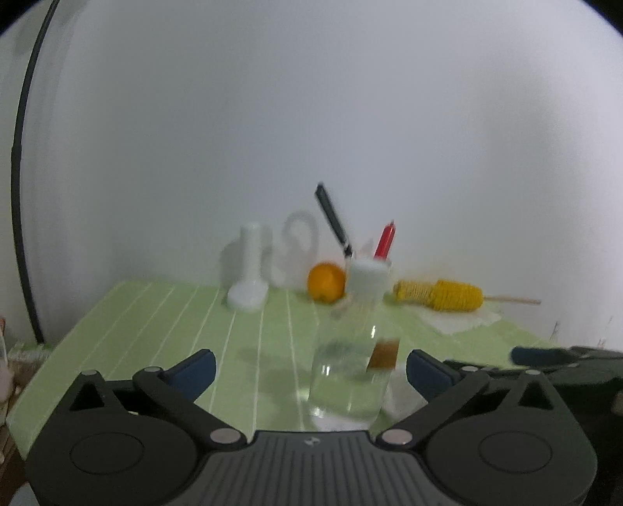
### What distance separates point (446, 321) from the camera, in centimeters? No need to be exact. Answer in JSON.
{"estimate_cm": 50}

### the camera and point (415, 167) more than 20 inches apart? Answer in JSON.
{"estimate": false}

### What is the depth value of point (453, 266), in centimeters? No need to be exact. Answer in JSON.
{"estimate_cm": 50}

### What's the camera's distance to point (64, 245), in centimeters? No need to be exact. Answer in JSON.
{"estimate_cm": 41}

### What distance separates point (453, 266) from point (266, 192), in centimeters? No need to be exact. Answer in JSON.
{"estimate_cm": 35}

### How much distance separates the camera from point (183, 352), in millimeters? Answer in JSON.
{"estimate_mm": 342}

